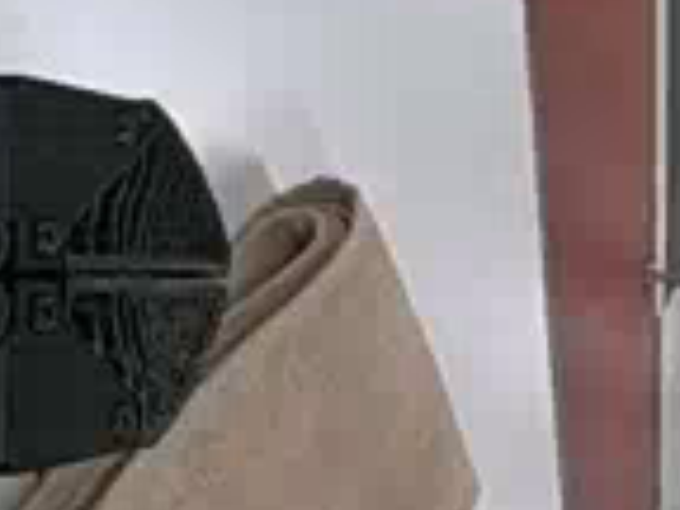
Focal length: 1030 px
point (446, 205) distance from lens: 0.501 meters.
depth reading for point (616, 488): 3.860 meters.
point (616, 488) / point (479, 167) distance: 3.618 meters.
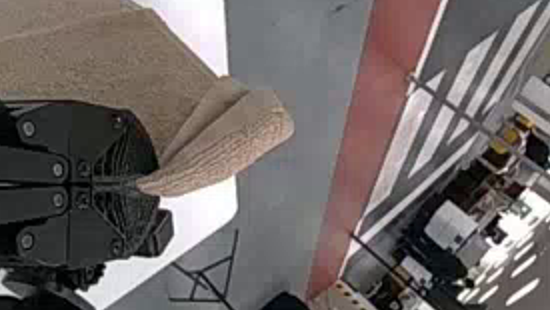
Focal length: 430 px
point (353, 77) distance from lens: 2.896 meters.
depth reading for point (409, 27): 2.999 meters.
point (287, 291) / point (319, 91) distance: 3.202 meters.
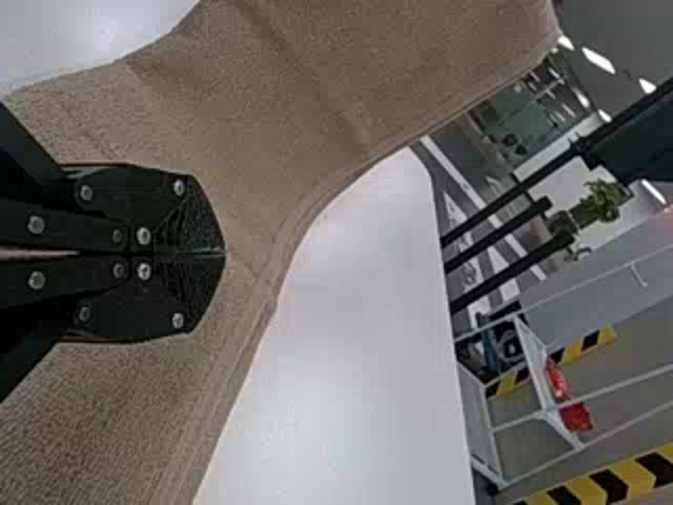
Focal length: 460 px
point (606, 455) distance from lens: 1.718 meters.
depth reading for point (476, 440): 2.000 meters.
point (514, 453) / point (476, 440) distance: 0.193 meters.
